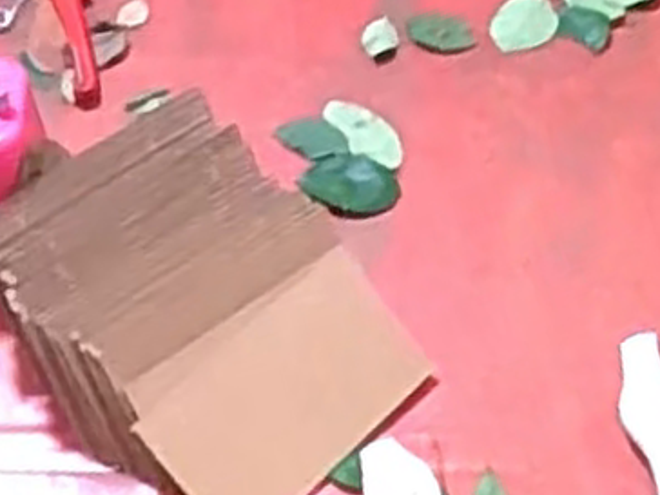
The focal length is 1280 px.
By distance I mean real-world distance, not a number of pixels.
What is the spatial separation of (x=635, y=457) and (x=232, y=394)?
202mm

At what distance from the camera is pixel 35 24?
81.4 cm

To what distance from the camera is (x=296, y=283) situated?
0.647m

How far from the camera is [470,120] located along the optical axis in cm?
78.7

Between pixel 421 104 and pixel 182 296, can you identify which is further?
pixel 421 104

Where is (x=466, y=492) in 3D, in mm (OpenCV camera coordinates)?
(67, 119, 627)

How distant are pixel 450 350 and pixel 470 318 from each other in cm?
2.4

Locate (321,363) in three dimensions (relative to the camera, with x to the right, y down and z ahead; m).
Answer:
(-0.004, 0.057, 0.629)

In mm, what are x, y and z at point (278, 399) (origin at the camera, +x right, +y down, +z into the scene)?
(-25, 73, 619)

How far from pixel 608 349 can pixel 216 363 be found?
211 millimetres

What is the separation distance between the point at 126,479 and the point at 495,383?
0.196 metres

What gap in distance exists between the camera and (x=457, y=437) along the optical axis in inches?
25.52

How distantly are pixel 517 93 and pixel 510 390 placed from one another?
222 mm

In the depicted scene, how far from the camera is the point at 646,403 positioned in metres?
0.624

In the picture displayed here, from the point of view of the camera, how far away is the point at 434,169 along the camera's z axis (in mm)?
761

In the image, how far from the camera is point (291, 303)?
2.101 feet

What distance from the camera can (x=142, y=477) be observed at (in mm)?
619

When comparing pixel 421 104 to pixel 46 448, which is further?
pixel 421 104

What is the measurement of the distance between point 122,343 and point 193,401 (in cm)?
5.0

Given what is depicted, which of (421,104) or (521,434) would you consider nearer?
(521,434)

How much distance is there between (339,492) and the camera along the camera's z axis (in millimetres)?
621
